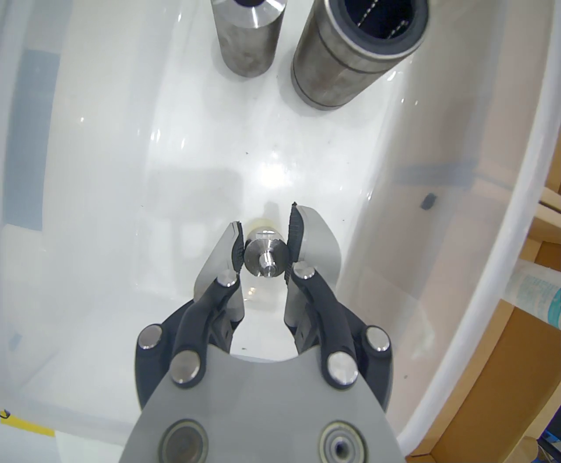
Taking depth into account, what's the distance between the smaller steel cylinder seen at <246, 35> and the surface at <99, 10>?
105 millimeters
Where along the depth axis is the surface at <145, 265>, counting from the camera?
167 millimeters
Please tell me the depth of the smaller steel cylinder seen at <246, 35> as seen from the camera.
102 millimeters
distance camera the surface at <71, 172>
134 millimeters
